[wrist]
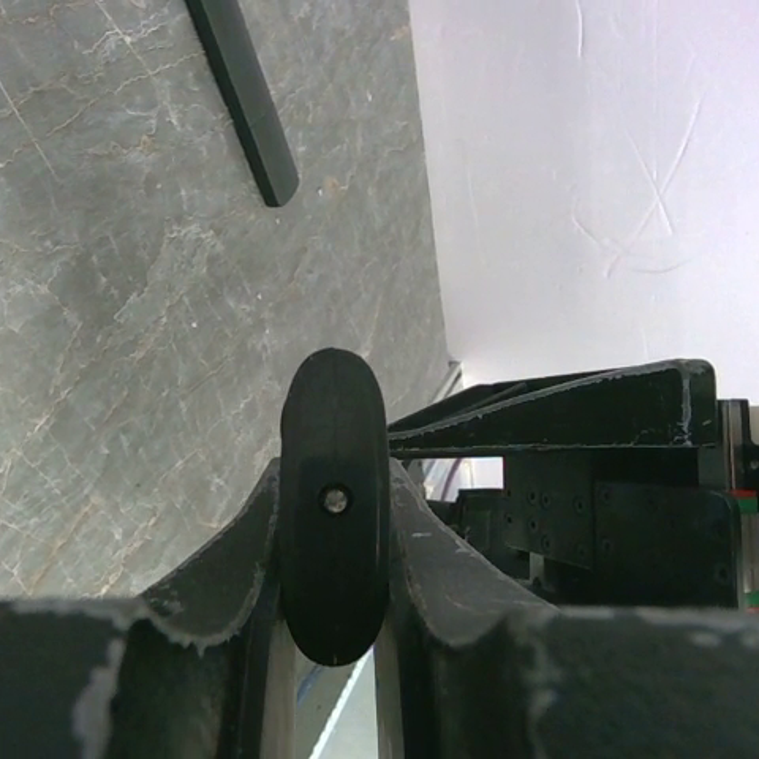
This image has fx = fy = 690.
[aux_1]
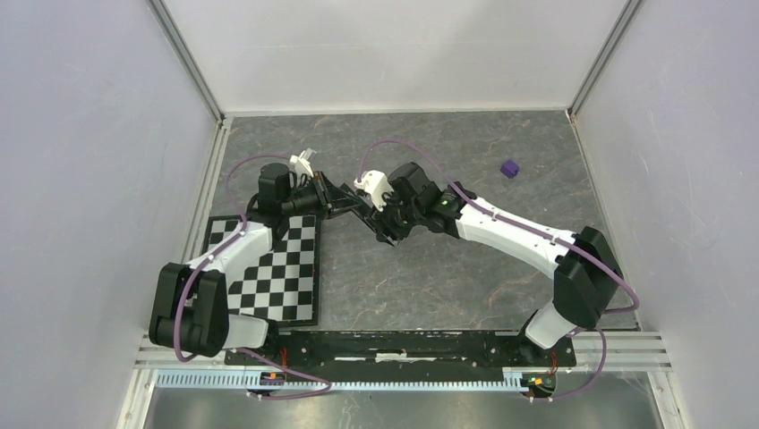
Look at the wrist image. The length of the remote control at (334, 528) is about 1.7 in.
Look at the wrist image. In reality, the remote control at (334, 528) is 0.6 in wide.
